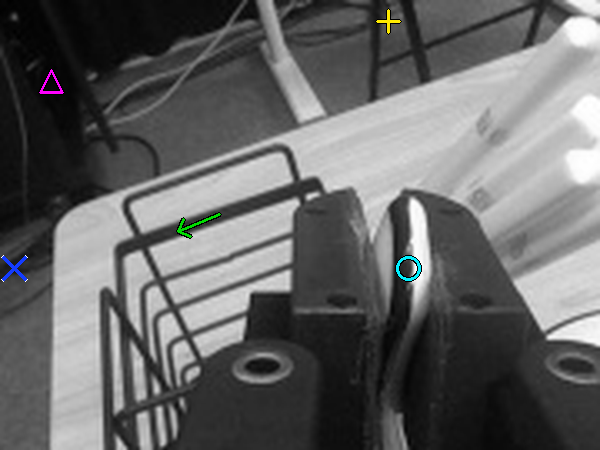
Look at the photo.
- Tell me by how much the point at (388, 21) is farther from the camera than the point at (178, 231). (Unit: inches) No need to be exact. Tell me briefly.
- Approximately 68 inches.
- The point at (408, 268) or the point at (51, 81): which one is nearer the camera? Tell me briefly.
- It looks like the point at (408, 268) is nearer.
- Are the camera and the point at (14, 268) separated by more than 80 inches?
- No.
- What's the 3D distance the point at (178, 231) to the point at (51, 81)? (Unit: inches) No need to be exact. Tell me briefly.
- About 62 inches, straight-line.
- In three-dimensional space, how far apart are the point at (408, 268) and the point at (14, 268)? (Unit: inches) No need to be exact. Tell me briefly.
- It's about 61 inches.
